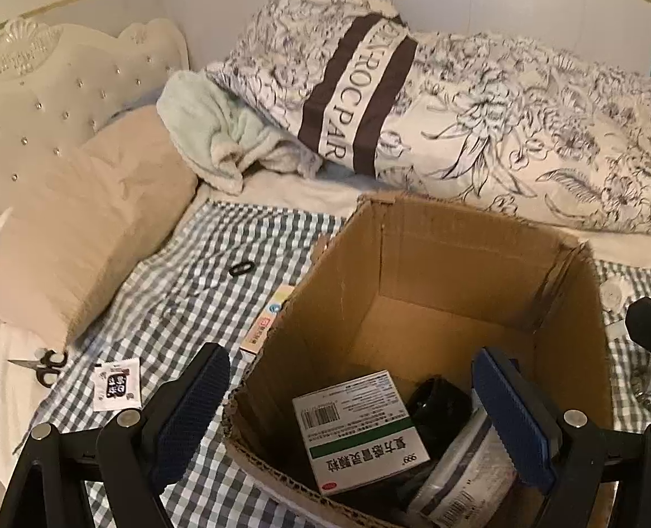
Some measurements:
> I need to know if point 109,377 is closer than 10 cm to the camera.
no
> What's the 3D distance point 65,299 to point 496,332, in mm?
514 mm
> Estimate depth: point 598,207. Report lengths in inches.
17.4 in
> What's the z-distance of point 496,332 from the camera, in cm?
36.0 cm
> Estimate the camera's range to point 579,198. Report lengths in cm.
44.8 cm
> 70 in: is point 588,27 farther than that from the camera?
no
